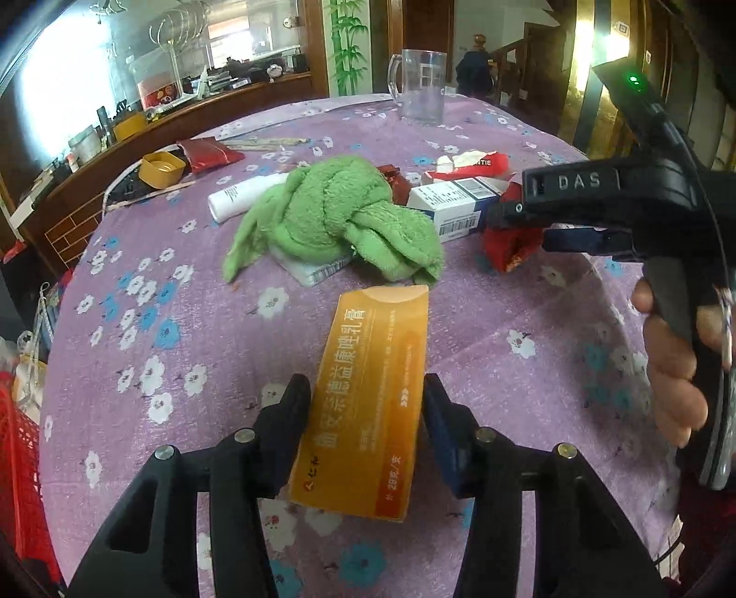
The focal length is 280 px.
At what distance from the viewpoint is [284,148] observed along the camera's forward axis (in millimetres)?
364

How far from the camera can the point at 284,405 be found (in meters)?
0.092

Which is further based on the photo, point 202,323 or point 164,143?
point 164,143

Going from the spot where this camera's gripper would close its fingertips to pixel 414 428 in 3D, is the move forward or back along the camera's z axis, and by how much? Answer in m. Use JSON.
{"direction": "back", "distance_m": 0.036}

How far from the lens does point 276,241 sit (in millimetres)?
160

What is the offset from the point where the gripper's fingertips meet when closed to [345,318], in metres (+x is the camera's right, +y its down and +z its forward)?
(-0.009, -0.030, 0.003)

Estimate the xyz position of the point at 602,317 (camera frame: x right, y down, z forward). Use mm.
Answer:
(184, 7, 162)

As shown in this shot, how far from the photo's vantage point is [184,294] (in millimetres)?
190

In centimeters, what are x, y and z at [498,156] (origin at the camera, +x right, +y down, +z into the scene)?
(12.0, -13.7, 20.9)

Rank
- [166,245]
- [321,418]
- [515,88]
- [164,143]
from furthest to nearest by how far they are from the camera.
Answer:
1. [515,88]
2. [164,143]
3. [166,245]
4. [321,418]

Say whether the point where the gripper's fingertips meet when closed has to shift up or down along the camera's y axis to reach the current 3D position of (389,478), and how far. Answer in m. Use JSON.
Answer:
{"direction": "down", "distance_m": 0.023}

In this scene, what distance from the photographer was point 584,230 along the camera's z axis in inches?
6.31

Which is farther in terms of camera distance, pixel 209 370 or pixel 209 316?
pixel 209 316

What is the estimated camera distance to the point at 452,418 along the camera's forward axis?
0.280 feet

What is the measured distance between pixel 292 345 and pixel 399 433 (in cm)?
9.0

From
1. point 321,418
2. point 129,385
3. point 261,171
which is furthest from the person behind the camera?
point 261,171

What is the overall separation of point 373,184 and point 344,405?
11.3 cm

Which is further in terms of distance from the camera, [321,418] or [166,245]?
[166,245]

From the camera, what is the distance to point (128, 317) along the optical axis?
17.8cm

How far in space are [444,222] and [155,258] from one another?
26.9cm

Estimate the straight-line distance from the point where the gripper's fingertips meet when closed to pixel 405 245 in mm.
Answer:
72

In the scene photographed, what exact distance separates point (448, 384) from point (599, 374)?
11.1 centimetres

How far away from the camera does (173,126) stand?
0.507m

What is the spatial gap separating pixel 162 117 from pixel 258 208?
2.421ft

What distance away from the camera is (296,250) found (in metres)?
0.161

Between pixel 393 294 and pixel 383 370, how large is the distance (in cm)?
4.0

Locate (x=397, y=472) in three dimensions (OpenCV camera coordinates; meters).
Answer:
(0.011, 0.056, 0.084)
